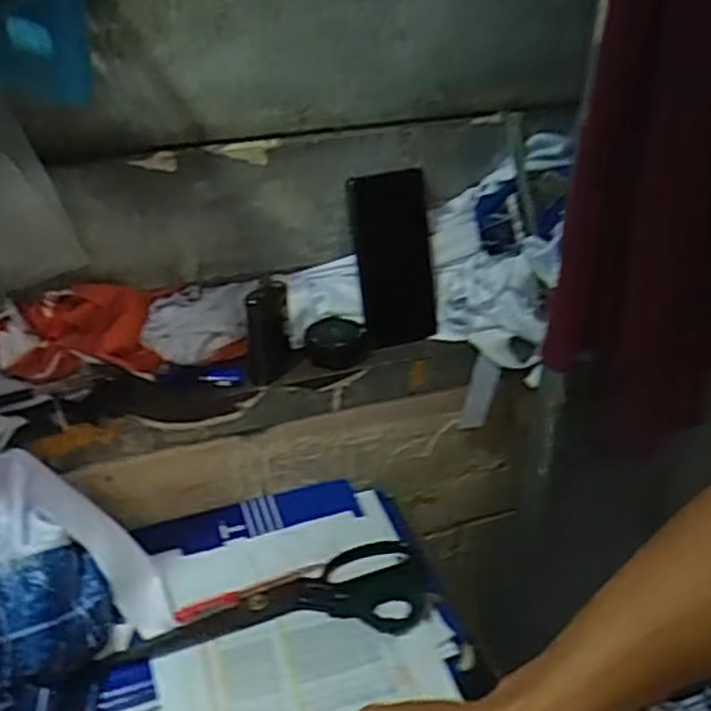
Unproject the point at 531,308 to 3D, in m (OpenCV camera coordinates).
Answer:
(0.173, -0.046, 0.750)

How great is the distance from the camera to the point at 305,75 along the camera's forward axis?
25.47 inches

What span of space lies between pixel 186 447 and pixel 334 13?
15.89 inches

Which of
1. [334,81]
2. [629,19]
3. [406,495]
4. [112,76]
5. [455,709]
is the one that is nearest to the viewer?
[455,709]

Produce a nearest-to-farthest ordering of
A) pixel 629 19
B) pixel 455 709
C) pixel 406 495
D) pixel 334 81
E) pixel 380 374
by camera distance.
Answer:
pixel 455 709, pixel 629 19, pixel 334 81, pixel 380 374, pixel 406 495

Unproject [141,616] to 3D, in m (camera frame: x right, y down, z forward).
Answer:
(-0.182, 0.221, 0.646)

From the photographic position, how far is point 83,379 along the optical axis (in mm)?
694

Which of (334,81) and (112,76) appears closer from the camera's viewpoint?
(112,76)

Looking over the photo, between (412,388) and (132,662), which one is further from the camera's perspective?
(412,388)

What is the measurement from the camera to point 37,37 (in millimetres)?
495

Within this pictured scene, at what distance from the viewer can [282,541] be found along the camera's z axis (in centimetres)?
72.5

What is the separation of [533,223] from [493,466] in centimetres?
30.2

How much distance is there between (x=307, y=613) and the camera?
2.174 ft

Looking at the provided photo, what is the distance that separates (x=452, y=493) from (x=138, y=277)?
42.7 centimetres

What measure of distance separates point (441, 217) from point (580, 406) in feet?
0.758

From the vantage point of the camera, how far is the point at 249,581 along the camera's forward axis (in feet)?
2.243

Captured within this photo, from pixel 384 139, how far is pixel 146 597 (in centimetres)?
46.0

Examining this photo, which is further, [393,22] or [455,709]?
[393,22]

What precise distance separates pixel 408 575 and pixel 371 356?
0.680 ft

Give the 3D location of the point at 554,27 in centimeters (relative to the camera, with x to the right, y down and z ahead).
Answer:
(18.2, -29.9, 69.5)

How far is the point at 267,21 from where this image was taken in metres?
0.591

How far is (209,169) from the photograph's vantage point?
0.660 m

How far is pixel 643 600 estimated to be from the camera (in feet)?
1.453
